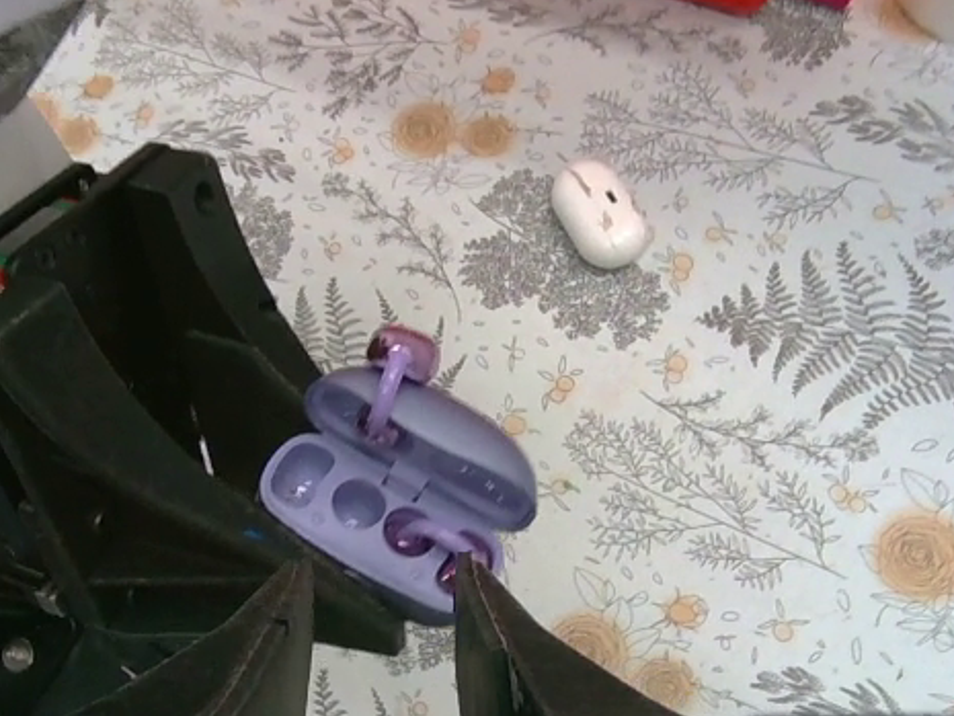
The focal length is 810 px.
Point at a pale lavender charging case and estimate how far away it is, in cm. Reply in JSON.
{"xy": [452, 468], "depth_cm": 19.3}
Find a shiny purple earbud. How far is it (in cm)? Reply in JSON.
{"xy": [401, 351], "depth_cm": 18.6}
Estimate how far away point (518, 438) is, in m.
0.447
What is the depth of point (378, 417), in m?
0.187
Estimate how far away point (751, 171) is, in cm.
45.5
